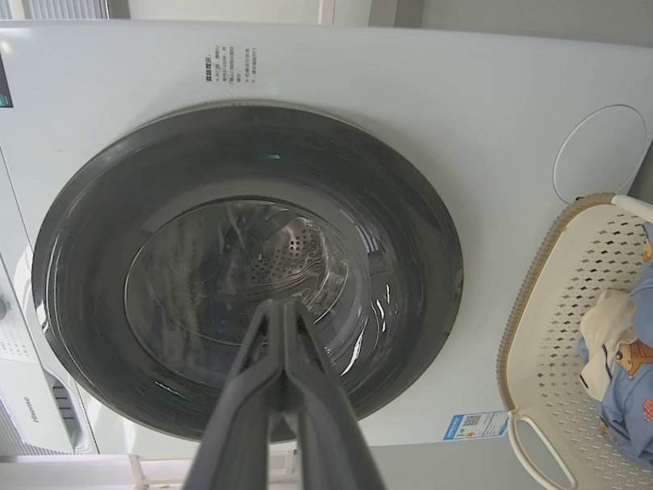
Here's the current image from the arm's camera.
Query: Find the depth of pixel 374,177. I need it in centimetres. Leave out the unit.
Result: 37
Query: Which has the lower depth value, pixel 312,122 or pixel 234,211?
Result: pixel 312,122
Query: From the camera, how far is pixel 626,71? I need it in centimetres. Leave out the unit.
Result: 40
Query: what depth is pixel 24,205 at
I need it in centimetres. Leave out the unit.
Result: 36
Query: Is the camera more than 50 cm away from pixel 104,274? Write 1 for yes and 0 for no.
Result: 0
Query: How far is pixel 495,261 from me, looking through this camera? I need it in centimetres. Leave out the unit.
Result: 49
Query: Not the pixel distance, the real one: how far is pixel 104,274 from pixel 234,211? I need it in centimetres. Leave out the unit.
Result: 15
